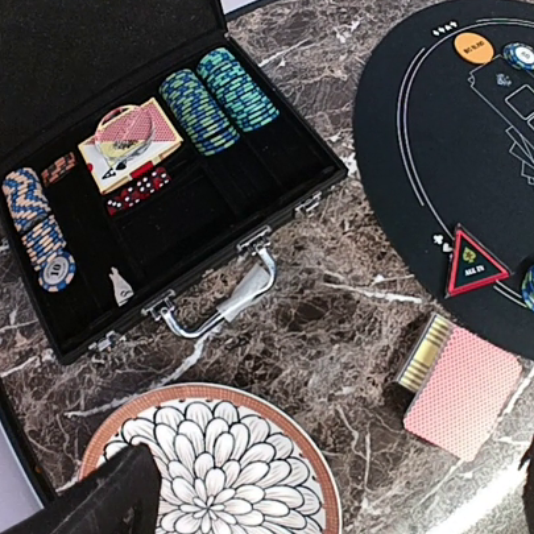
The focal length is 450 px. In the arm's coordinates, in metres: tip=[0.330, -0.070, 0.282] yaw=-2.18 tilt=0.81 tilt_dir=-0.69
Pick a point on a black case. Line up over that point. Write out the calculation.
Black case: pixel (57, 23)
Spot straight below the gripper: (313, 428)
Error right in the image ~ -0.232 m
Error up in the image ~ 0.309 m
Image right, in the arm's axes = (cos(yaw), sin(yaw)) = (cos(-2.18), sin(-2.18)) = (-0.572, -0.820)
Image up, in the arm's axes = (-sin(yaw), cos(yaw)) = (0.820, -0.572)
Move = error right * image right + error up * image up = -0.232 * (-0.572, -0.820) + 0.309 * (0.820, -0.572) = (0.386, 0.013) m
Target = tip + move = (0.330, -0.070) + (0.386, 0.013) = (0.716, -0.057) m
Length of the move = sqrt(0.386**2 + 0.013**2) = 0.386 m
Already lined up (within 0.02 m)? 0.386 >= 0.02, so no
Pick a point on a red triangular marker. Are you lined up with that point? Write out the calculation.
Red triangular marker: pixel (476, 269)
Spot straight below the gripper: (313, 428)
Error right in the image ~ 0.146 m
Error up in the image ~ 0.132 m
Image right, in the arm's axes = (cos(yaw), sin(yaw)) = (cos(-2.18), sin(-2.18)) = (-0.572, -0.820)
Image up, in the arm's axes = (-sin(yaw), cos(yaw)) = (0.820, -0.572)
Move = error right * image right + error up * image up = 0.146 * (-0.572, -0.820) + 0.132 * (0.820, -0.572) = (0.025, -0.195) m
Target = tip + move = (0.330, -0.070) + (0.025, -0.195) = (0.355, -0.265) m
Length of the move = sqrt(0.025**2 + (-0.195)**2) = 0.197 m
Lined up (within 0.02 m)? 0.197 >= 0.02, so no
